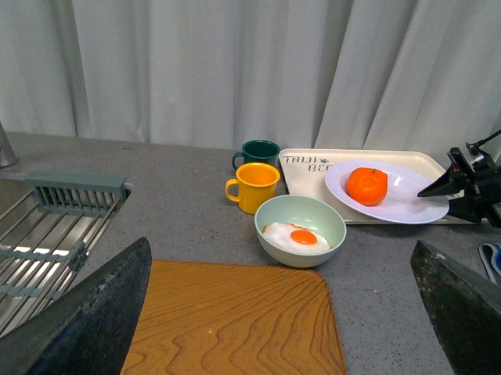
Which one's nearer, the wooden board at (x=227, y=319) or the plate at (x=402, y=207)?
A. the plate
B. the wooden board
B. the wooden board
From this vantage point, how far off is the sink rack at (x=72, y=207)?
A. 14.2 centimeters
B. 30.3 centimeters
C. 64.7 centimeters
C. 64.7 centimeters
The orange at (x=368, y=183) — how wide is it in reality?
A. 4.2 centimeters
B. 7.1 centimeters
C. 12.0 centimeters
B. 7.1 centimeters
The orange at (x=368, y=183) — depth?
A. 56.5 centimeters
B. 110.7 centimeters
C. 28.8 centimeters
A. 56.5 centimeters
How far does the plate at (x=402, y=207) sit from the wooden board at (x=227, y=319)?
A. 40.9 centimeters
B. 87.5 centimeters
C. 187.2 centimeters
A. 40.9 centimeters
